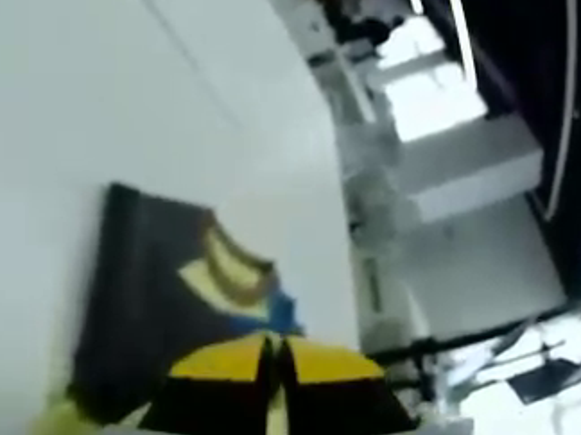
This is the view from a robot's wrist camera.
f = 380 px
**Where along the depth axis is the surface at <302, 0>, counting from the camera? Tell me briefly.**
That's 2.08 meters.

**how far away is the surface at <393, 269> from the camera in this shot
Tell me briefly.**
The depth is 4.98 meters.

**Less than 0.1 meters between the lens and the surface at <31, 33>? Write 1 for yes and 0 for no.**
0

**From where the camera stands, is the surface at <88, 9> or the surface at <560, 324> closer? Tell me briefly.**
I'd say the surface at <88, 9>.

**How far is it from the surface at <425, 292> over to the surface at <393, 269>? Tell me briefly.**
Around 0.58 meters, point to point.

